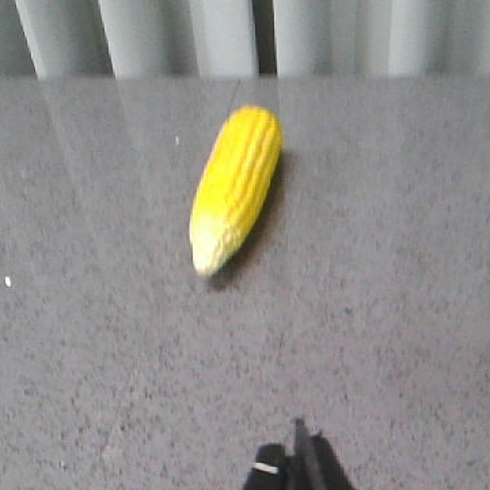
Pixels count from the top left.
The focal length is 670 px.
the corn, width
(1) 9.1 centimetres
(2) 4.6 centimetres
(3) 2.3 centimetres
(4) 17.8 centimetres
=> 2
